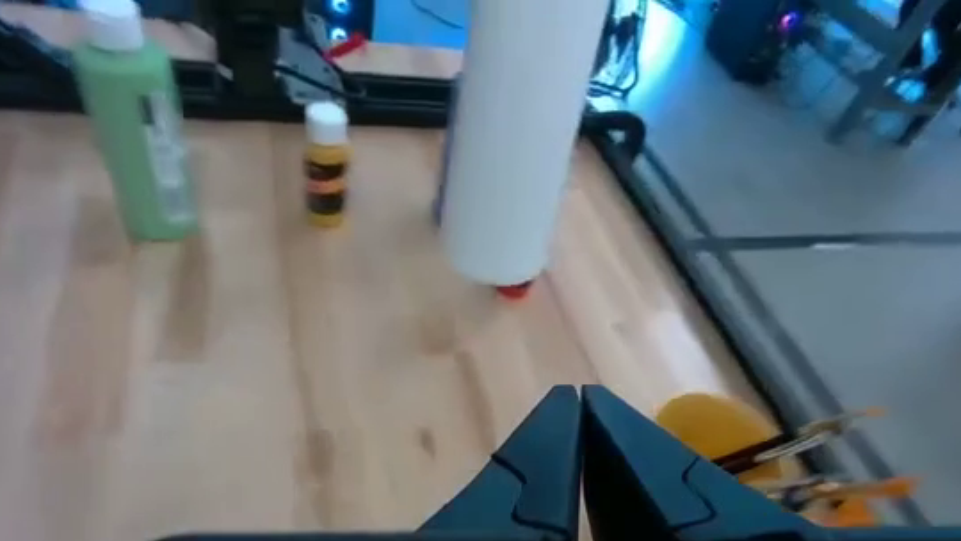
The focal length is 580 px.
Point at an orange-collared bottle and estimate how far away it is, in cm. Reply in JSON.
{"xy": [328, 121], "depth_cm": 42.2}
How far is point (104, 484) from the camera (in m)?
0.31
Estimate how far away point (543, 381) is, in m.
0.44
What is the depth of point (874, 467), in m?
1.63
